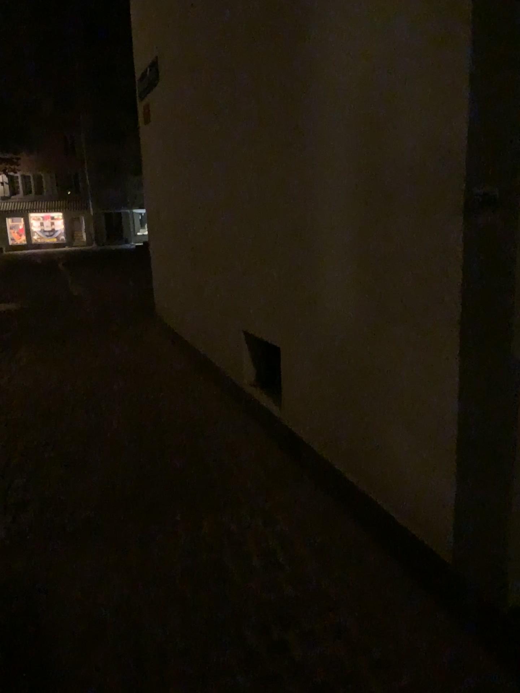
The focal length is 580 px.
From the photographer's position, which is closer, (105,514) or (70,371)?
(105,514)

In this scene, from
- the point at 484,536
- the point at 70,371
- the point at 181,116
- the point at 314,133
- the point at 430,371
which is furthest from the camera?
the point at 70,371

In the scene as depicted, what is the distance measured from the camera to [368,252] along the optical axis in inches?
88.1

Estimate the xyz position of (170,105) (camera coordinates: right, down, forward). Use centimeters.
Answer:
(-74, -197, 486)

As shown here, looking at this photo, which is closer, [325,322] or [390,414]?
[390,414]

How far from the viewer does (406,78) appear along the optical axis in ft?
6.22

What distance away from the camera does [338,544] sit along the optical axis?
2.39 metres

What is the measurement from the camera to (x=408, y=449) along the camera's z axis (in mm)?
2119

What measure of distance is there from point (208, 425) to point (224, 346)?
26.3 inches

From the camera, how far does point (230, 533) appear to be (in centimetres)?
250

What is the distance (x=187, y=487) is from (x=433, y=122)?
79.8 inches

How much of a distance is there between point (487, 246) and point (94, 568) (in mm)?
1876

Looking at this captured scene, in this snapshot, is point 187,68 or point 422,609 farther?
point 187,68

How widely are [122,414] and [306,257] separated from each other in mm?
1874

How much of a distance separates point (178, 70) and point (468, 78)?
133 inches

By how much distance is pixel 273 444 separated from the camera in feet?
11.0

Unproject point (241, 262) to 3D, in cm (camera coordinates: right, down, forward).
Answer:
(-11, -48, 364)

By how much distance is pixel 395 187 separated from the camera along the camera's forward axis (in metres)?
2.03

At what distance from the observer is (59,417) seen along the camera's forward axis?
12.9ft

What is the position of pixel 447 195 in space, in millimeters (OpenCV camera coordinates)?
(582, -445, 1786)

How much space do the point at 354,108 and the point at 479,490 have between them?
145 centimetres

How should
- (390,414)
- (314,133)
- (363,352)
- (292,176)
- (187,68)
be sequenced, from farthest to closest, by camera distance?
(187,68) → (292,176) → (314,133) → (363,352) → (390,414)

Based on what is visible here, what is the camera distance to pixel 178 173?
4840 millimetres
